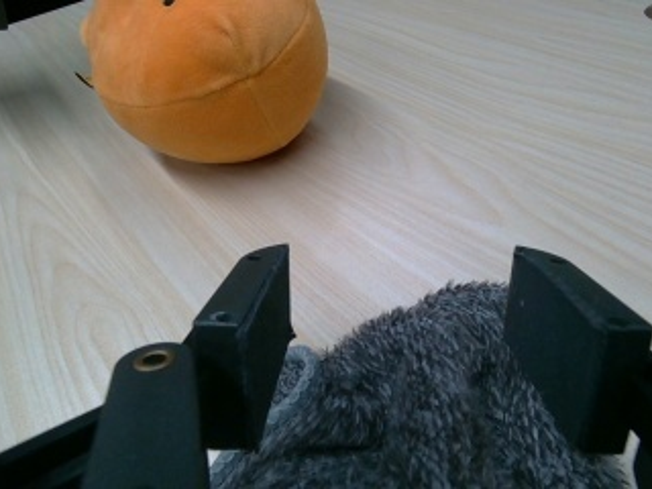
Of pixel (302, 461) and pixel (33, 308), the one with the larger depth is pixel (33, 308).
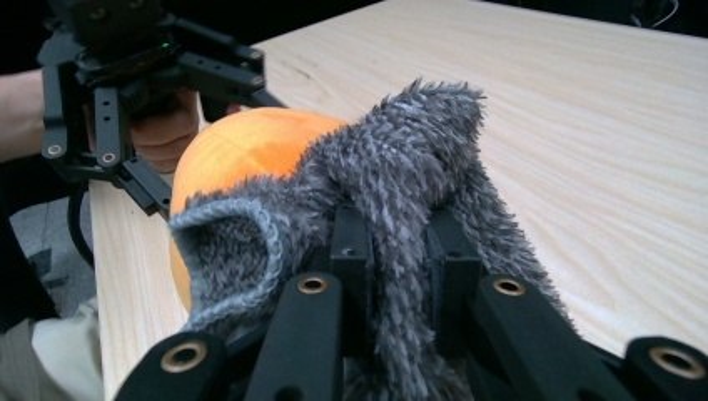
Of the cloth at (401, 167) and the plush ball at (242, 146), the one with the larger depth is the plush ball.
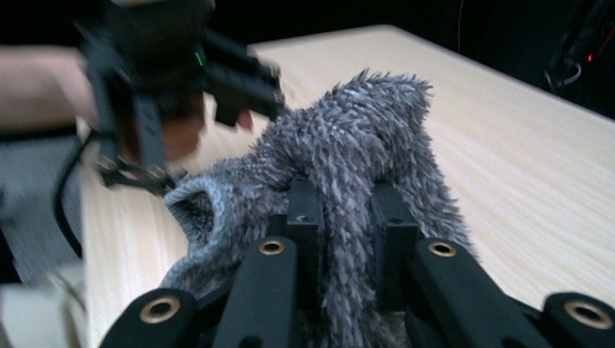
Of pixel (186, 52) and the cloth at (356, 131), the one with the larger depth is pixel (186, 52).
